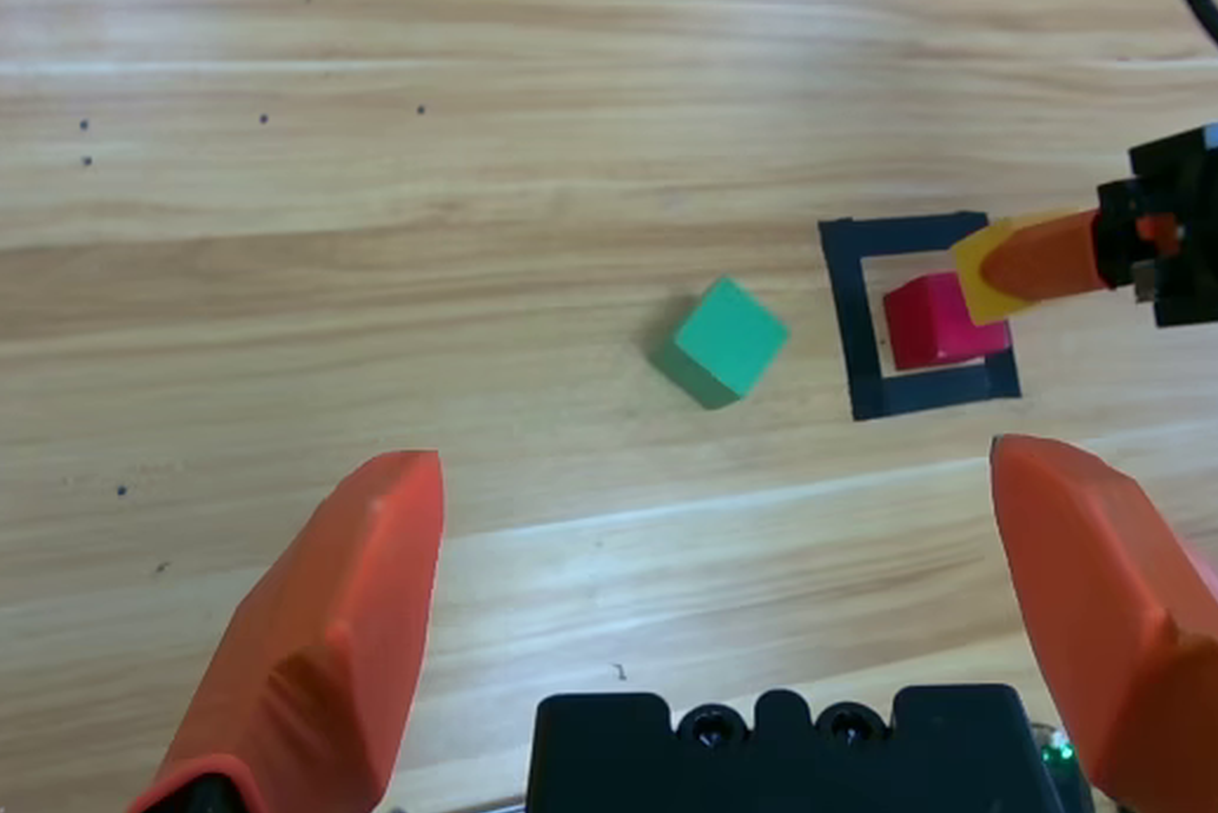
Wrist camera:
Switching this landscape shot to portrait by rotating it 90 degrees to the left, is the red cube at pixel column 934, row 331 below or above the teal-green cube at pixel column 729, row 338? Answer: above
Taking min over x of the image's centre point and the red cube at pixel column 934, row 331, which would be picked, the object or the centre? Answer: the centre
